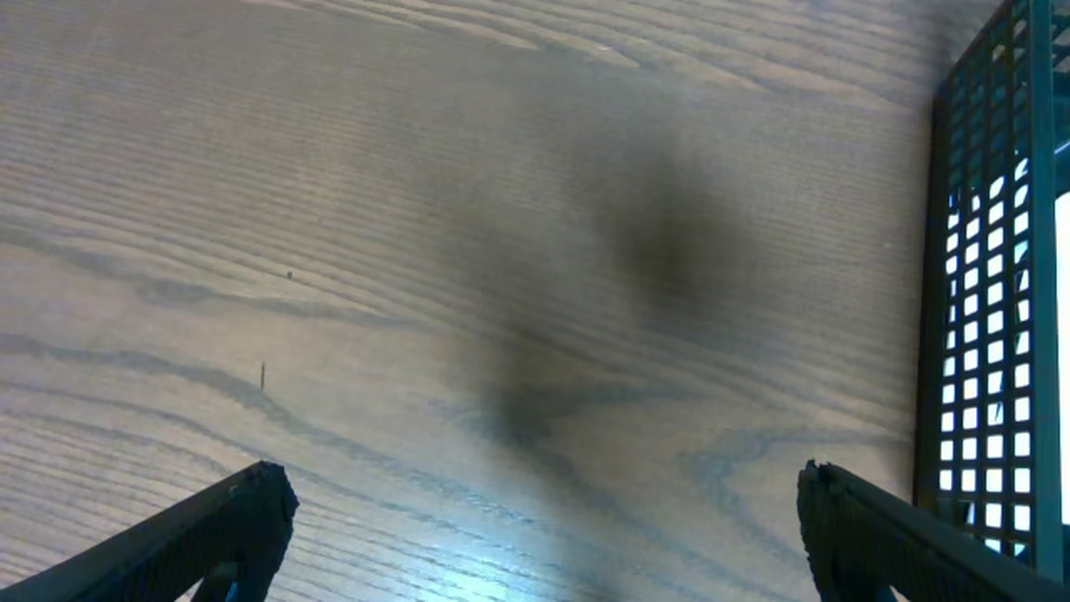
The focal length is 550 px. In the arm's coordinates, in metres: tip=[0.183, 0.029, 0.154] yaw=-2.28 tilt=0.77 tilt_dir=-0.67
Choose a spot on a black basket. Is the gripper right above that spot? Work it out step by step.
Black basket: pixel (987, 459)
Spot straight below the gripper: (548, 485)
Gap right in the picture ≈ 0.161 m
Gap up in the picture ≈ 0.010 m
Picture right, in the arm's axes = (cos(yaw), sin(yaw)) = (cos(-2.28), sin(-2.28)) = (-0.651, -0.759)
Picture up, in the arm's axes = (-sin(yaw), cos(yaw)) = (0.759, -0.651)
Move = gap right × picture right + gap up × picture up = 0.161 × (-0.651, -0.759) + 0.010 × (0.759, -0.651) = (-0.097, -0.129) m
Goal = tip + move = (0.183, 0.029) + (-0.097, -0.129) = (0.086, -0.100) m
Distance to move = √((-0.097)² + (-0.129)²) = 0.161 m
Lined up (within 0.02 m)? 0.161 ≥ 0.02, so no
